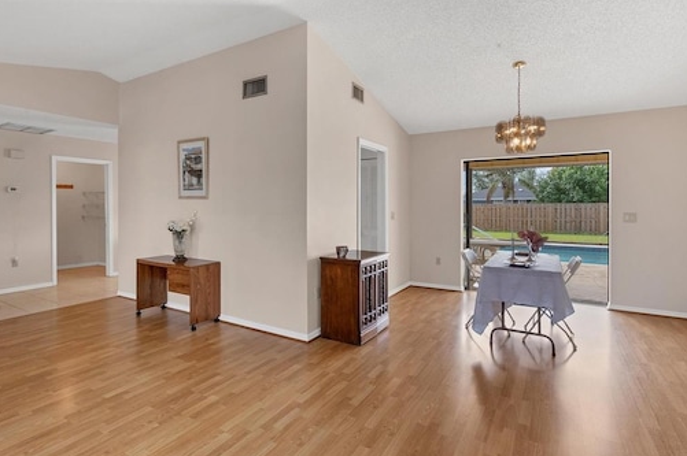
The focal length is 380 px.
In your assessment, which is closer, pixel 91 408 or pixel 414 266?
pixel 91 408

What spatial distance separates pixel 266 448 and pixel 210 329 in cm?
217

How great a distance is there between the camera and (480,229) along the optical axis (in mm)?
6611

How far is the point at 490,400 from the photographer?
2758 mm

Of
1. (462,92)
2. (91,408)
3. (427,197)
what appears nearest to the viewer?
(91,408)

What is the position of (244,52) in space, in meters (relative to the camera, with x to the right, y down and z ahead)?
(-1.09, -1.93, 3.97)

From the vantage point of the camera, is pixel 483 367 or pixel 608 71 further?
pixel 608 71

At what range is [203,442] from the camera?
7.10 feet

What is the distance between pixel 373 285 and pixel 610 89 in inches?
141

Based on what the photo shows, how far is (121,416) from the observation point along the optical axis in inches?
93.9

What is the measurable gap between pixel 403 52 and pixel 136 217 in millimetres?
4061

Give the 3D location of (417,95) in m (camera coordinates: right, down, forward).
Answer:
(0.96, -1.77, 4.97)

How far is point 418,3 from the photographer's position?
3.23 m

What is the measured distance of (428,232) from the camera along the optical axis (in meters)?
6.28

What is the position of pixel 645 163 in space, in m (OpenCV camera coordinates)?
(3.75, -0.82, 4.93)

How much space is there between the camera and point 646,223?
4.97 meters

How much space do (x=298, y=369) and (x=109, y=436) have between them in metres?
1.40

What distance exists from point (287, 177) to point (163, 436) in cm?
237

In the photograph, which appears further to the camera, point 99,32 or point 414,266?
point 414,266

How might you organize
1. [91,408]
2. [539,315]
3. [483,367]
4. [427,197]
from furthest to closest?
[427,197] → [539,315] → [483,367] → [91,408]

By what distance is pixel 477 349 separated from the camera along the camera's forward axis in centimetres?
372

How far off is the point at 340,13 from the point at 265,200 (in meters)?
1.96

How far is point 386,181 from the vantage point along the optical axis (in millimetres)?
5479
